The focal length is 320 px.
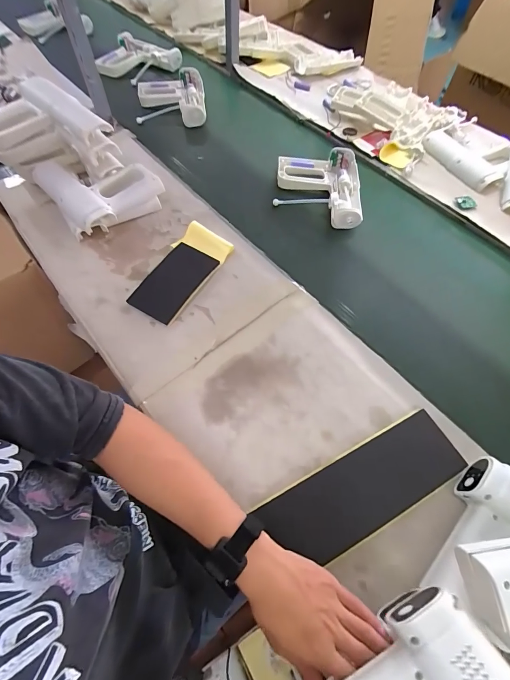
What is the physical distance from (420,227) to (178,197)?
0.538 meters

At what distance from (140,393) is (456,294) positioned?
0.630 m

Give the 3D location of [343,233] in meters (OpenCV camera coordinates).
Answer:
(0.191, -0.230, 0.685)

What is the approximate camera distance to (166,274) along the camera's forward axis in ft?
1.955

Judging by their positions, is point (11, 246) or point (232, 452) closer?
point (232, 452)

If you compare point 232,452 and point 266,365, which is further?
point 266,365

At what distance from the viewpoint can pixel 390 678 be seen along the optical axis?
26.8 centimetres

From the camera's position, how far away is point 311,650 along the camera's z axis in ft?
0.983

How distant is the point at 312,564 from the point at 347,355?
0.286 meters

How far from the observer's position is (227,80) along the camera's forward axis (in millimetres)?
993

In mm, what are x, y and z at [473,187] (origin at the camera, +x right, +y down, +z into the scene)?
(507, -353, 737)

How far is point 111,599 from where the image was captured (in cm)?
28.7

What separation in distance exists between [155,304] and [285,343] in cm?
23.8

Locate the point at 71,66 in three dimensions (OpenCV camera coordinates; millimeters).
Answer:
(-556, -829, 963)

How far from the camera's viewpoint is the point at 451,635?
263mm

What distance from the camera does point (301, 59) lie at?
0.974m

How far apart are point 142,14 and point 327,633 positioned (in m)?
1.778

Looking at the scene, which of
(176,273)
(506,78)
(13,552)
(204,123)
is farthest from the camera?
(506,78)

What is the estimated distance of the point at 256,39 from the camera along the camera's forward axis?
3.393 ft

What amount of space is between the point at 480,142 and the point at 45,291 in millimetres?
1087

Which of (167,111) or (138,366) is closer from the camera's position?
(138,366)

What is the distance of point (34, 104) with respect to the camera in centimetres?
60.8

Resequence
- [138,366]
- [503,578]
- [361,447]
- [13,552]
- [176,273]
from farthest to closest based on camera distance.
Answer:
[176,273] → [138,366] → [361,447] → [503,578] → [13,552]
